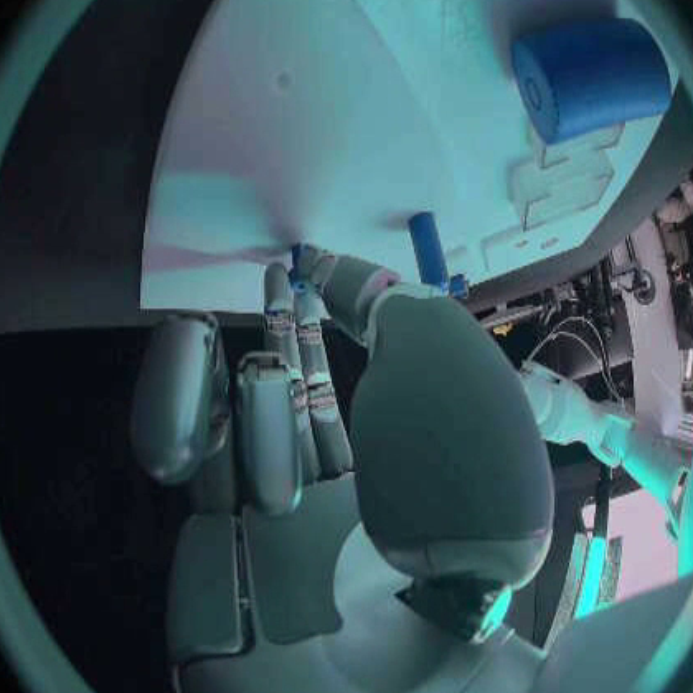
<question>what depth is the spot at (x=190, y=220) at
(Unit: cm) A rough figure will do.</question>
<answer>~8 cm.</answer>
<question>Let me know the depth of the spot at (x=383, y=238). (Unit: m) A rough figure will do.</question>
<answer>~0.14 m.</answer>
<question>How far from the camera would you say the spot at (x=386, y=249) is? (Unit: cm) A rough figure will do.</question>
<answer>~16 cm.</answer>
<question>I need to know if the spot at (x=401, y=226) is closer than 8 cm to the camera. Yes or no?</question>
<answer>No.</answer>
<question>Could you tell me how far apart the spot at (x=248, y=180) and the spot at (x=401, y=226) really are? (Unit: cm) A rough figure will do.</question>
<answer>~10 cm.</answer>
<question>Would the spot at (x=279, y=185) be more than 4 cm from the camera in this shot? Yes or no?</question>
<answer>Yes.</answer>
